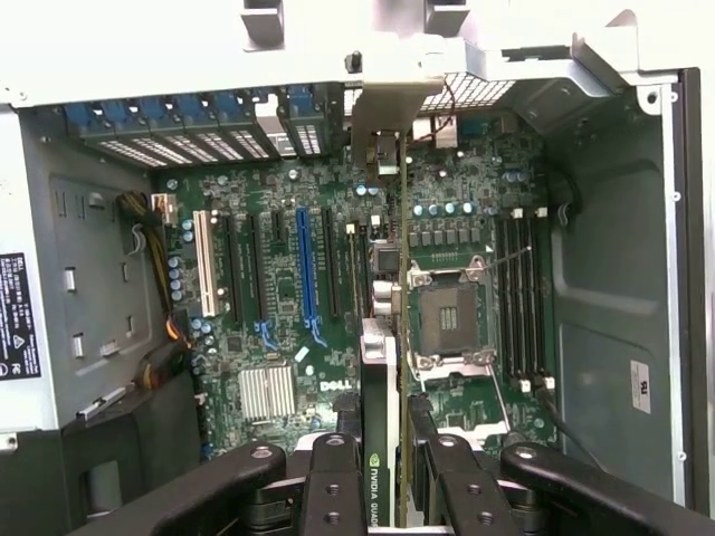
**How wide is the small silver heat sink, so I know how far to open the claw? A rough figure will do. Answer in a sentence.**
The small silver heat sink is roughly 4 centimeters across.

**What's the range from the camera to the small silver heat sink? A rough figure will do. Answer in a sentence.**
The estimated depth of the small silver heat sink from the camera is 37 centimeters.

**The open computer case or the processor socket: which one is nearer the camera? Answer in a sentence.**
Between the open computer case and the processor socket, the lens is nearest to the open computer case.

**Find the depth of the green motherboard. A rough figure will do. Answer in a sentence.**
Measured from the camera, the green motherboard is 37 centimeters away.

